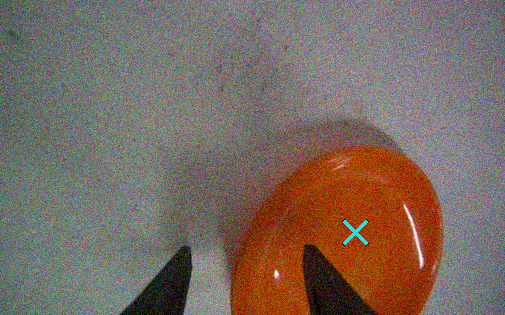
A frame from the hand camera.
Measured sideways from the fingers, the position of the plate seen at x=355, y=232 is 7 centimeters right.
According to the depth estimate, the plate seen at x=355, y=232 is 12 centimeters from the camera.
